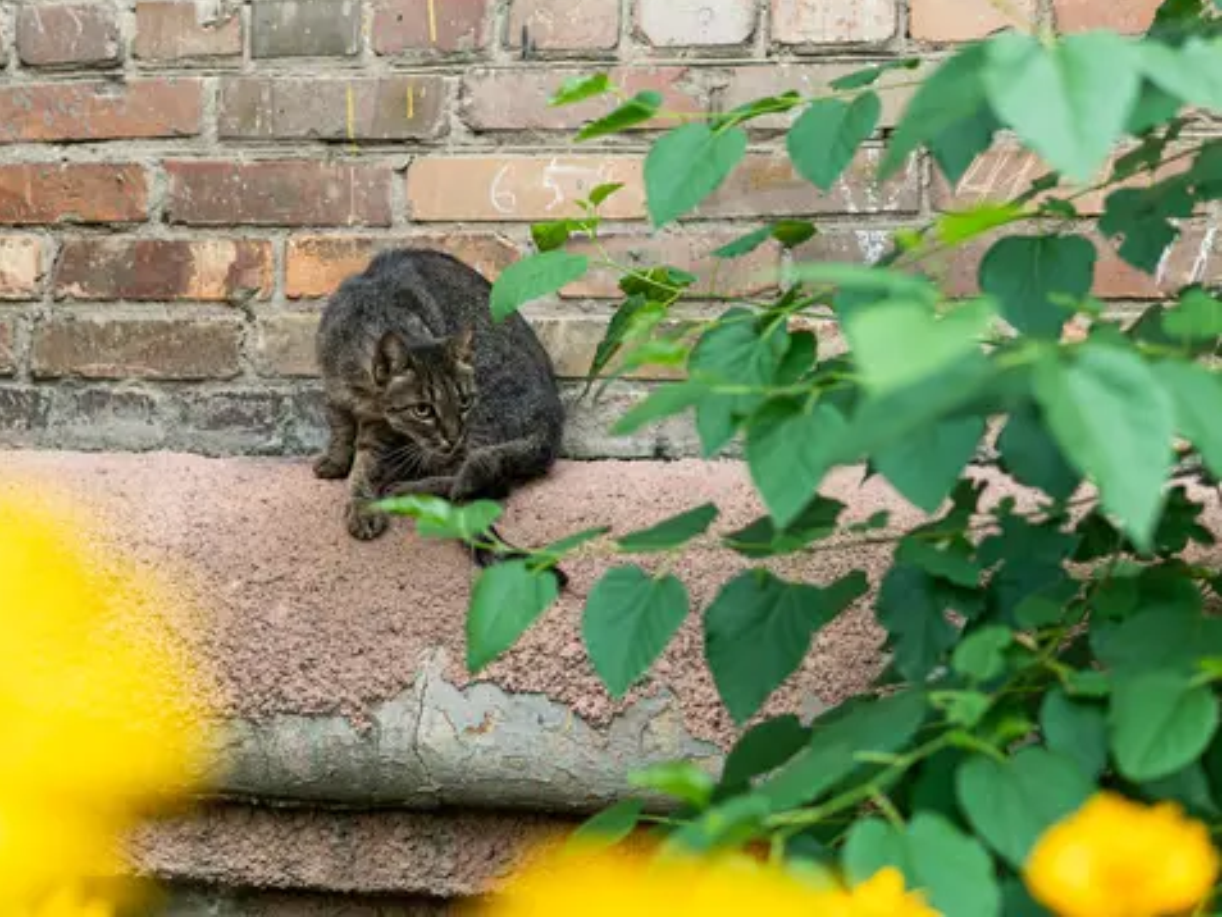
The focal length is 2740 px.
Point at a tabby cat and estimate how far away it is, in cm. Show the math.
Pixel: (431, 388)
Edges: (380, 254), (490, 562)
Span in pixels = sqrt((490 - 380)**2 + (562 - 254)**2) = 327 px
Physical span ~ 32.0 cm
Depth = focal length * physical span / span in pixels = 2740 * 32.0 / 327 = 268.1 cm
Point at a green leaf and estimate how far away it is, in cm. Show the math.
Pixel: (1113, 429)
Edges: (1079, 352), (1151, 541)
Span in pixels = sqrt((1151 - 1079)**2 + (541 - 352)**2) = 202 px
Physical span ~ 10.4 cm
Depth = focal length * physical span / span in pixels = 2740 * 10.4 / 202 = 141.1 cm
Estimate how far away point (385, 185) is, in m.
2.716
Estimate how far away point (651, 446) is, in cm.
270.5
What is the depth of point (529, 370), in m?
2.690
